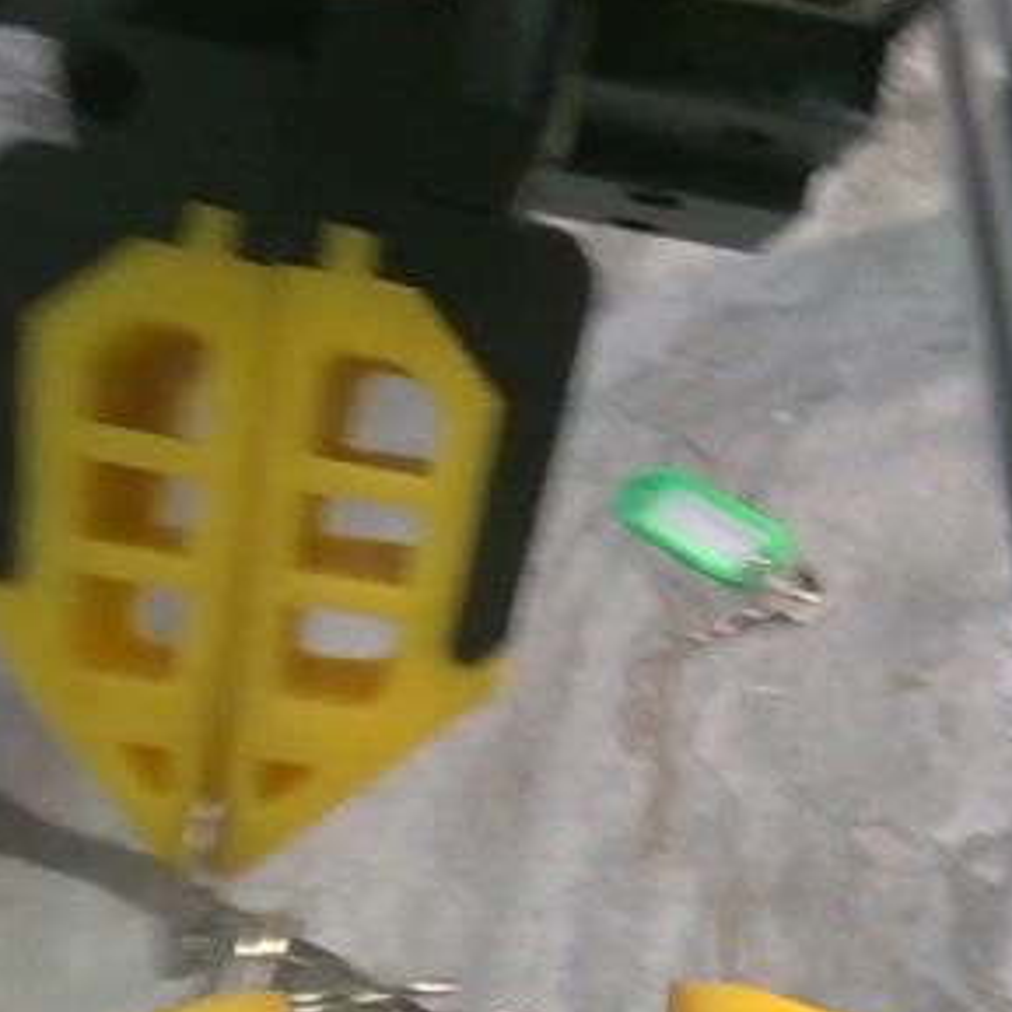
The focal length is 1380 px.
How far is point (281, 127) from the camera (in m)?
0.108
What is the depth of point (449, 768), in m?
0.308
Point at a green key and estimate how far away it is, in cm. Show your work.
Pixel: (709, 527)
Edges: (622, 483), (782, 570)
Apparent size = sqrt((782 - 622)^2 + (570 - 483)^2) = 182 px
Actual size ≈ 4.8 cm
Depth = focal length * actual size / apparent size = 1380 * 4.8 / 182 = 36.4 cm
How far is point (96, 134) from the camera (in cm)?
11.0
